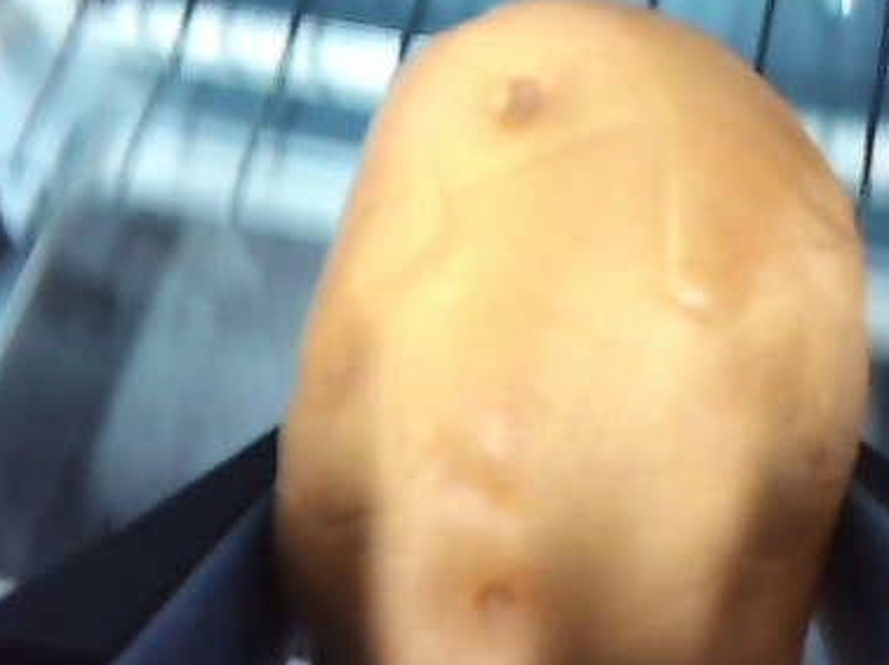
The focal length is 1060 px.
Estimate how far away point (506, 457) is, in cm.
8.0
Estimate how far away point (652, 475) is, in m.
0.082
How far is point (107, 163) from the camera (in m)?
0.293
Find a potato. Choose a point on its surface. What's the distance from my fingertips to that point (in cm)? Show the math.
Where the fingertips would meet: pixel (570, 435), depth ≈ 13.4 cm
Potato: pixel (570, 428), depth ≈ 8.1 cm
Ahead = object depth − fingertip depth = 8.1 − 13.4 = -5.3 cm
Right of the fingertips ≈ 0.0 cm
Down from the fingertips ≈ -1.1 cm
Total distance = √(ahead² + right² + down²) = √((-5.3)² + 0.0² + (-1.1)²) = 5.4 cm
